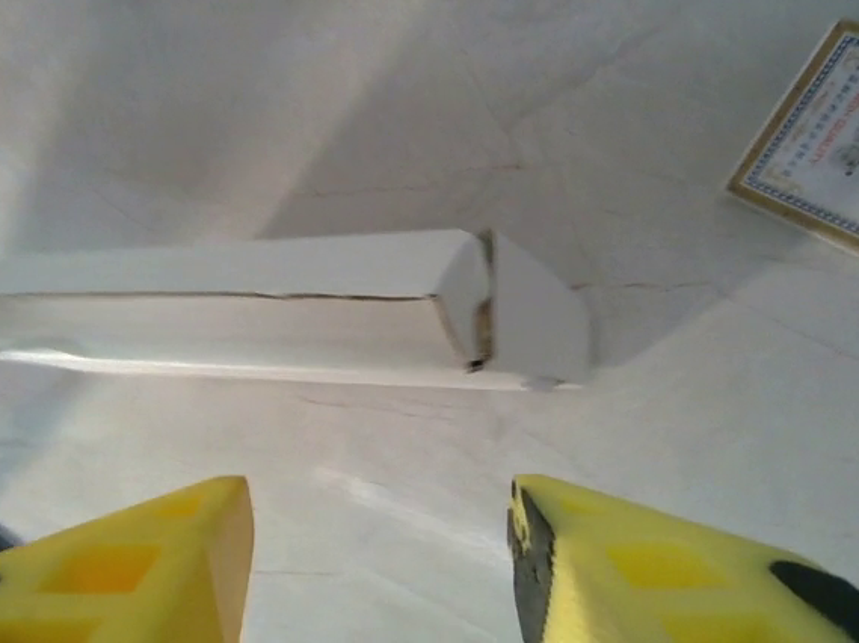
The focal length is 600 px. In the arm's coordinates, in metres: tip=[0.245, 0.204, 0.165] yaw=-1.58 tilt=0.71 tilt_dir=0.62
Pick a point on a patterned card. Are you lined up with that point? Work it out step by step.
Patterned card: pixel (796, 174)
Where the gripper would land if lowered straight down: (556, 405)
Offset right in the picture ≈ 0.079 m
Offset up in the picture ≈ 0.076 m
Picture right, in the arm's axes = (cos(yaw), sin(yaw)) = (cos(-1.58), sin(-1.58)) = (-0.009, -1.000)
Picture up, in the arm's axes = (-sin(yaw), cos(yaw)) = (1.000, -0.009)
Move = offset right × picture right + offset up × picture up = 0.079 × (-0.009, -1.000) + 0.076 × (1.000, -0.009) = (0.075, -0.080) m
New position = tip + move = (0.245, 0.204) + (0.075, -0.080) = (0.320, 0.124) m
Distance to move = √(0.075² + (-0.080)²) = 0.110 m
Lined up (within 0.02 m)? 0.110 ≥ 0.02, so no
